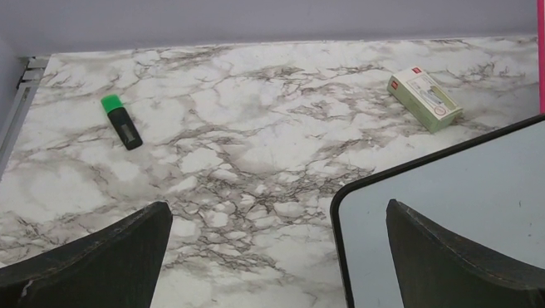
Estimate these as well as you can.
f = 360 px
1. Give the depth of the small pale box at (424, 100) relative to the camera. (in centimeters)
53.7 centimeters.
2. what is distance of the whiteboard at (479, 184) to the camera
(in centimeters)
30.3 centimeters.
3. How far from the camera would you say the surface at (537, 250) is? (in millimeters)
359 millimeters.
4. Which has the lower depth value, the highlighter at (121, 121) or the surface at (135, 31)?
The highlighter at (121, 121).
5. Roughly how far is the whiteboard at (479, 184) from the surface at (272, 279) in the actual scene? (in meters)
0.246 meters.
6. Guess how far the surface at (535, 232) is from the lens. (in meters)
0.347 meters.
